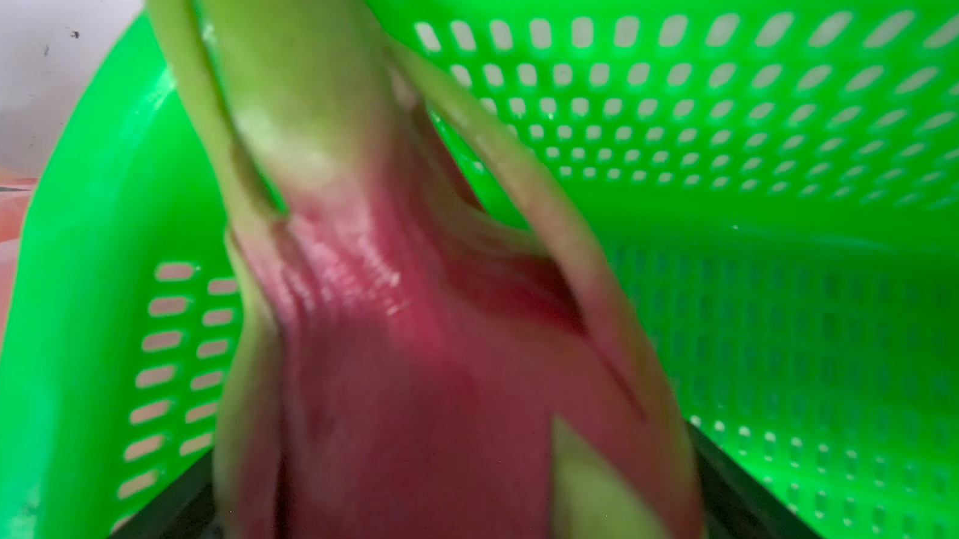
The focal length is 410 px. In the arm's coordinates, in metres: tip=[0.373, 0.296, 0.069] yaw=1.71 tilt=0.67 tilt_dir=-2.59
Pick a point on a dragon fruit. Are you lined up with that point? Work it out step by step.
Dragon fruit: pixel (355, 436)
Spot straight below the gripper: (511, 384)
Gap right in the picture: about -0.004 m
Gap up in the picture: about 0.015 m, ignoring height (the point only appears below the landing spot because of the viewpoint)
Picture right, in the arm's axes = (cos(yaw), sin(yaw)) = (cos(1.71), sin(1.71)) = (-0.139, 0.990)
Picture up, in the arm's axes = (-sin(yaw), cos(yaw)) = (-0.990, -0.139)
Move = gap right * picture right + gap up * picture up = -0.004 * (-0.139, 0.990) + 0.015 * (-0.990, -0.139) = (-0.014, -0.006) m
Goal = tip + move = (0.373, 0.296) + (-0.014, -0.006) = (0.359, 0.290) m
Distance to move = sqrt((-0.014)^2 + (-0.006)^2) = 0.015 m
Lined up (within 0.02 m)? 0.015 < 0.02, so yes
